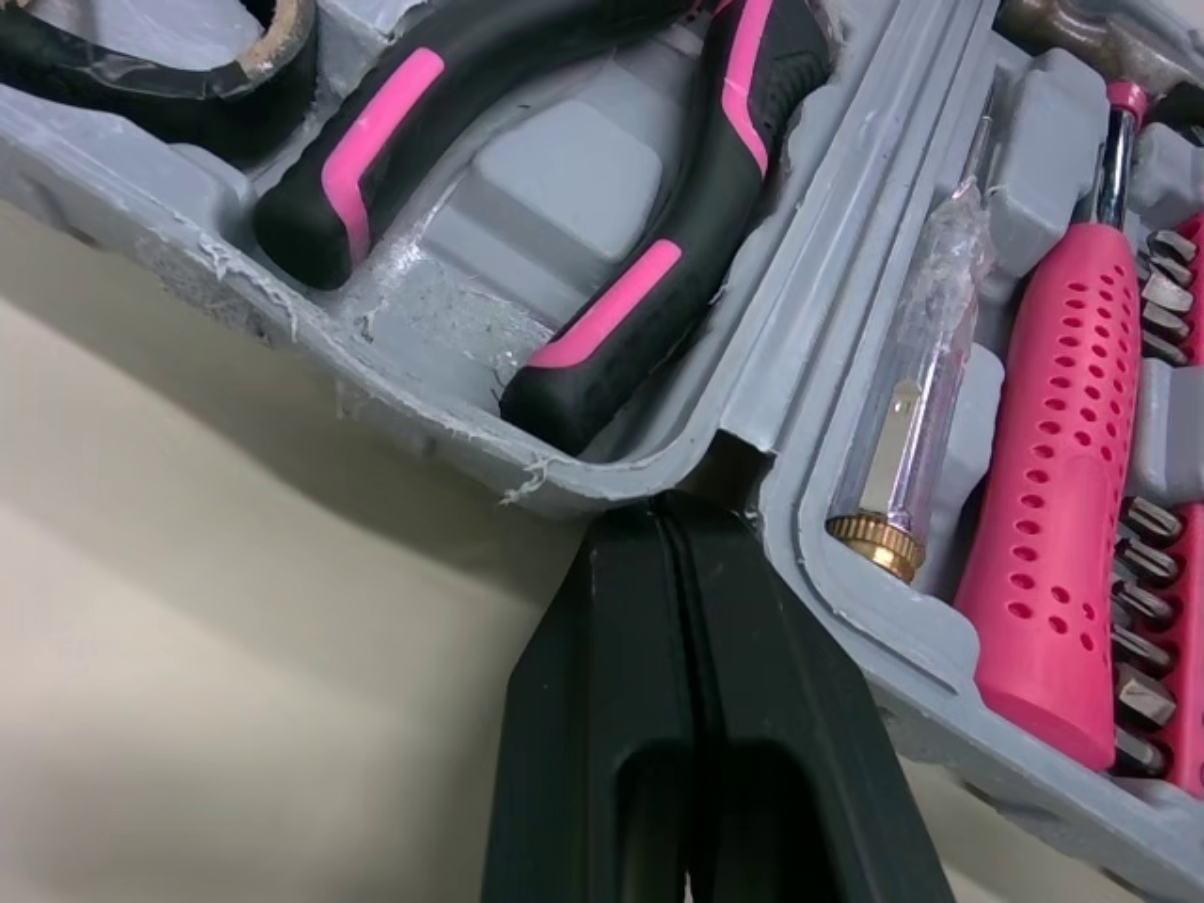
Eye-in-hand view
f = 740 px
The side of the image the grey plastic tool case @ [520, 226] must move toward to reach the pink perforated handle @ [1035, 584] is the right.
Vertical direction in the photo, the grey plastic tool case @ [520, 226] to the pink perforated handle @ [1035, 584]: down.
